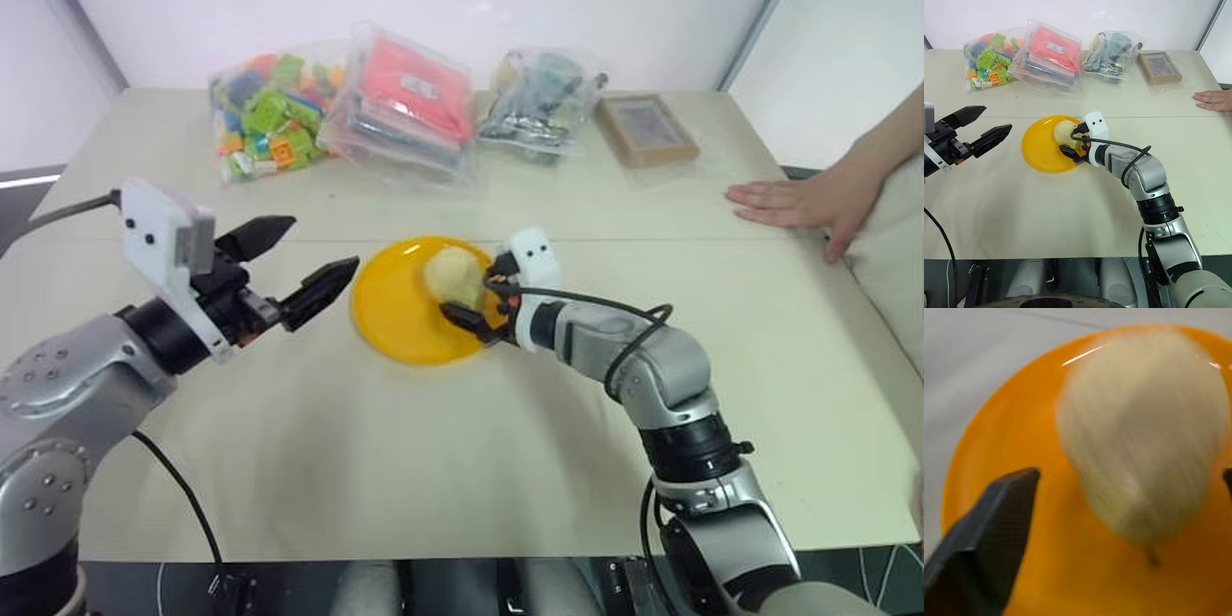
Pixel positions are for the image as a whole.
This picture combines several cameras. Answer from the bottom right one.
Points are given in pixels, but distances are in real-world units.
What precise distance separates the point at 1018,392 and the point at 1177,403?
14.9cm

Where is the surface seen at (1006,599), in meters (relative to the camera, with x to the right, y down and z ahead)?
(-0.019, 0.037, 0.070)

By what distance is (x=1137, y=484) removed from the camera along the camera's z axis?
0.09 metres

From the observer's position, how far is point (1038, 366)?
20.9 cm

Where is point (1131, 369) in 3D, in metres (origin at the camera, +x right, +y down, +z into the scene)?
(0.019, -0.033, 0.089)

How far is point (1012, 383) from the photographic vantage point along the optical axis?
8.17 inches

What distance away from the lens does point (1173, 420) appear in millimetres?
90

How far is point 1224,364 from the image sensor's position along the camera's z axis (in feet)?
0.48

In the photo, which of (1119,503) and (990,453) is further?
(990,453)

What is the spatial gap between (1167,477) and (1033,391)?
0.15 metres

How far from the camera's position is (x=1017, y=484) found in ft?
0.26

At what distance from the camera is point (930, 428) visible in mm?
244

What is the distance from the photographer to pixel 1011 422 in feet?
0.64

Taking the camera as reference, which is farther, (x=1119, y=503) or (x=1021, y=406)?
(x=1021, y=406)

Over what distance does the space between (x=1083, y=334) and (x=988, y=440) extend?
5.50 inches

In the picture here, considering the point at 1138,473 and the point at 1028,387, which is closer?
the point at 1138,473

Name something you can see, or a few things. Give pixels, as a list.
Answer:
- fruit (1144,430)
